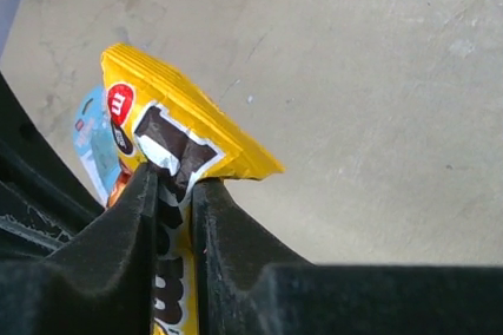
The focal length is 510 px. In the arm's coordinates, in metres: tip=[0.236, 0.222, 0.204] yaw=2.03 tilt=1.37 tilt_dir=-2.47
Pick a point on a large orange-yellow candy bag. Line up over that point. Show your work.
Large orange-yellow candy bag: pixel (173, 130)
Where the gripper would land: (435, 241)
Error right in the image ≈ 0.011 m (measured parallel to the ground, though from here the point appears left of the landing spot)
Error up in the image ≈ 0.007 m
Image right, in the arm's axes = (cos(yaw), sin(yaw)) = (cos(2.03), sin(2.03)) = (-0.443, 0.896)
Image up, in the arm's axes = (-sin(yaw), cos(yaw)) = (-0.896, -0.443)
Move = error right * image right + error up * image up = 0.011 * (-0.443, 0.896) + 0.007 * (-0.896, -0.443) = (-0.011, 0.007) m
New position = tip + move = (0.236, 0.222) + (-0.011, 0.007) = (0.225, 0.229) m
Distance to move = sqrt((-0.011)^2 + 0.007^2) = 0.013 m
Already lined up (within 0.02 m)? 0.013 < 0.02, so yes
